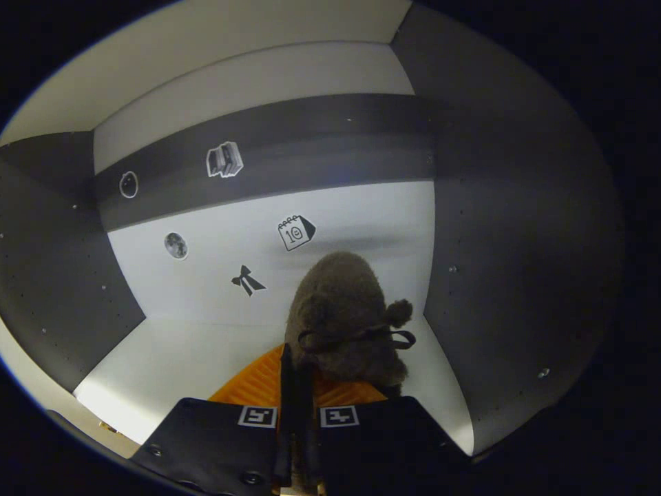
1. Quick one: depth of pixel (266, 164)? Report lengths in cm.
21.3 centimeters
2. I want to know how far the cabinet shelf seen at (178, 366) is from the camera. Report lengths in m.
0.194 meters
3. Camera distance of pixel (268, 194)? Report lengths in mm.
225 millimeters
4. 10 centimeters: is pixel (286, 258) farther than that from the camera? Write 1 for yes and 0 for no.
1
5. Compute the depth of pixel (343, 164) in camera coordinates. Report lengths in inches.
8.6 inches
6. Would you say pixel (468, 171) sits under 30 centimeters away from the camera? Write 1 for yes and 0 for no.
1
